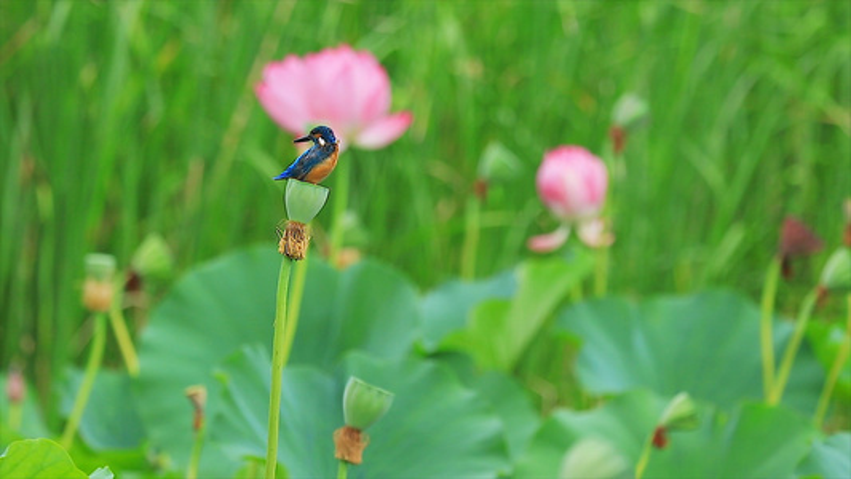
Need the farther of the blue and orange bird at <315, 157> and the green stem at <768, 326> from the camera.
the green stem
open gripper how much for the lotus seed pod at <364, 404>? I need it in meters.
roughly 0.07 meters
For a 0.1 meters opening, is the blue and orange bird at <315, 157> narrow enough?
yep
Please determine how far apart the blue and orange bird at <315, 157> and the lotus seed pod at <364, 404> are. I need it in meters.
roughly 0.39 meters
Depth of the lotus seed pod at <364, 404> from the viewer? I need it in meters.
roughly 2.47 meters
